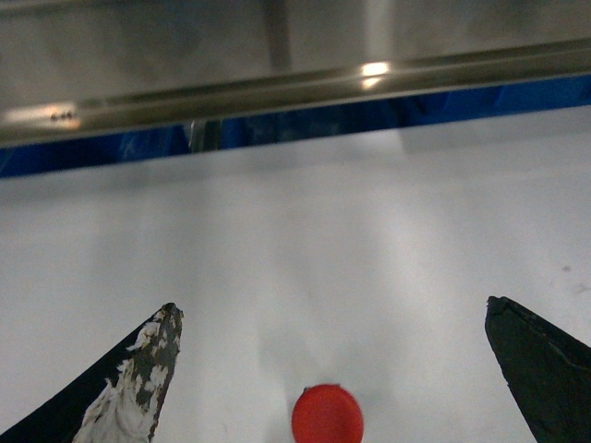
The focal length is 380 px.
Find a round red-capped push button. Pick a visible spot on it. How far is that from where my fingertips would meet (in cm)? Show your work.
Where the fingertips would meet: pixel (336, 314), depth ≈ 10.0 cm
Round red-capped push button: pixel (326, 416), depth ≈ 19.3 cm
Forward = object depth - fingertip depth = 19.3 - 10.0 = 9.3 cm
Right of the fingertips ≈ 0.3 cm
Down from the fingertips ≈ 7.5 cm
Total distance = sqrt(forward^2 + right^2 + down^2) = sqrt(9.3^2 + 0.3^2 + 7.5^2) = 12.0 cm
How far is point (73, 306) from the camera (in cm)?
30.8
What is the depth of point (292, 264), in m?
0.32
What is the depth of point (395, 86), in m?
0.29
